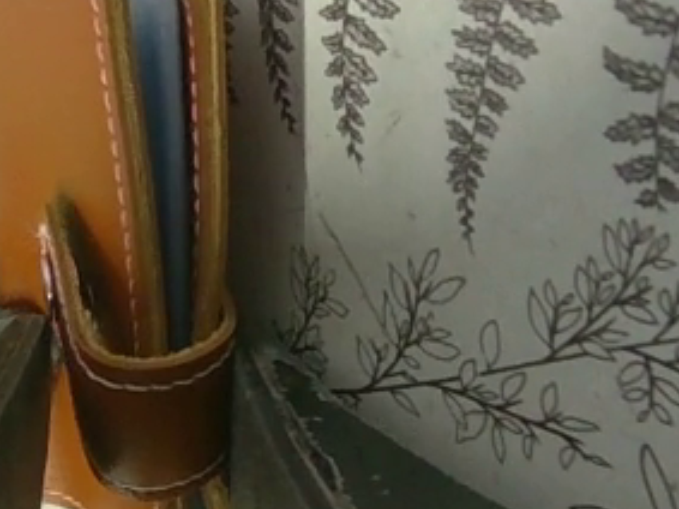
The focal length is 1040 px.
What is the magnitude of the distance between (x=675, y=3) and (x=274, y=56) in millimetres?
56

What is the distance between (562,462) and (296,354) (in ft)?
0.145

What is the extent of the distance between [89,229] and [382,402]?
0.150 ft

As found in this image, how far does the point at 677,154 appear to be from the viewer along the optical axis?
0.309 ft

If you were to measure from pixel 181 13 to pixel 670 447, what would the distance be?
0.072 m

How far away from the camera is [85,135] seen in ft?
0.443

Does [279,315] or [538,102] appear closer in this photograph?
[538,102]

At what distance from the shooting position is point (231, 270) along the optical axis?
15.3cm

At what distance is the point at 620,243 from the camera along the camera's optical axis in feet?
0.330

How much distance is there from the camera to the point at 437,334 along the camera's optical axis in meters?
0.123

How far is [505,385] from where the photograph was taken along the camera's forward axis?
0.381 feet

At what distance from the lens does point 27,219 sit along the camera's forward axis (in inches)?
6.40

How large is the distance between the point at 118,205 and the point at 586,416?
0.200 ft

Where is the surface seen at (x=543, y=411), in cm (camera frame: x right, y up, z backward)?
(2.0, -1.6, -11.3)

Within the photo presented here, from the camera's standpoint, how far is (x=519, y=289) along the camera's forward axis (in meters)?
0.111

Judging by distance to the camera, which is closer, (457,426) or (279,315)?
(457,426)

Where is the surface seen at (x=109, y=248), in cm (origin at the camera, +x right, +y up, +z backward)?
(-3.1, 0.1, -13.8)

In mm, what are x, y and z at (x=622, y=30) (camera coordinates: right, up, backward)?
(24, 20, -95)

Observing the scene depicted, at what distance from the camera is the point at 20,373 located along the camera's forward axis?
0.115 m
